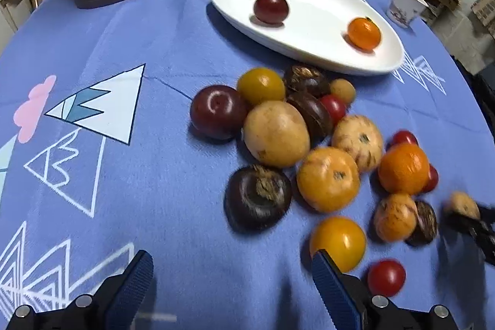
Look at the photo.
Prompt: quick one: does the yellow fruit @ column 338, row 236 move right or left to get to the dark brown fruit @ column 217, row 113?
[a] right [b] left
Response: b

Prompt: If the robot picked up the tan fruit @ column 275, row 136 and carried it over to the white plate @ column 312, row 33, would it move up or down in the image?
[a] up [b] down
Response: a

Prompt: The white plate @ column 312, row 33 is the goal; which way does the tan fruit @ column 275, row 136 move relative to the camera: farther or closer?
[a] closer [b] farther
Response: b

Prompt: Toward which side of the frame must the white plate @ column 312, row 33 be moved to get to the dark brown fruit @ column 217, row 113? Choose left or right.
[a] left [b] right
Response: a

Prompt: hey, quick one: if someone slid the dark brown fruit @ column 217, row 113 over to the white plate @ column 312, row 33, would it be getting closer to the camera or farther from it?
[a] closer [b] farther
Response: b

